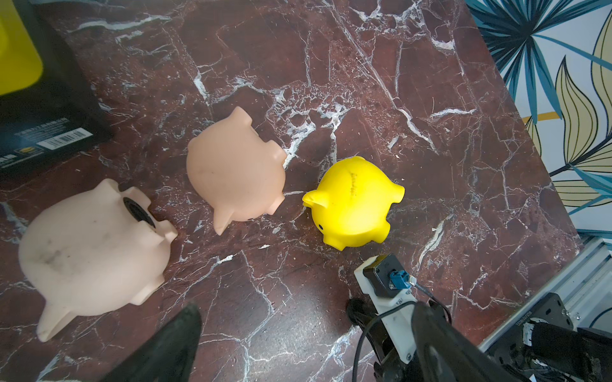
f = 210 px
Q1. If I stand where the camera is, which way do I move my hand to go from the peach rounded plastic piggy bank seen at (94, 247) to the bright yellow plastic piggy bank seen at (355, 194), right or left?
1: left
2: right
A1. 2

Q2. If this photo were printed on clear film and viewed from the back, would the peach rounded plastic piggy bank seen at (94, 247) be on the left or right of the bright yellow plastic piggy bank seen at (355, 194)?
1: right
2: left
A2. 1

